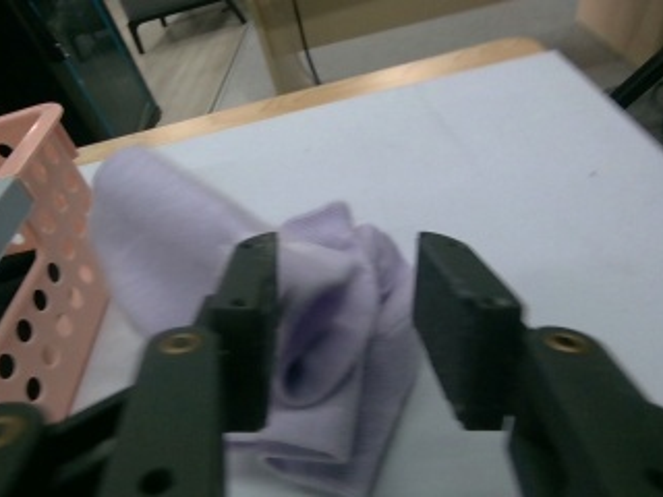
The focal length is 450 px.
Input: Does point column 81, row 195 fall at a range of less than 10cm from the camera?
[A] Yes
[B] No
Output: B
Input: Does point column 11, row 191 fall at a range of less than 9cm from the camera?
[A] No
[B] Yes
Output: A
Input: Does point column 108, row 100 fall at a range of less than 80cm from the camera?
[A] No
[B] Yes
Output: A
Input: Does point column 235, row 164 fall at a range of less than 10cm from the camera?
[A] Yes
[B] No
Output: B
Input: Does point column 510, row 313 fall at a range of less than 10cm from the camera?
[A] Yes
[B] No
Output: A
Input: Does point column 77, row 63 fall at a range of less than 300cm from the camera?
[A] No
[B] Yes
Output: B
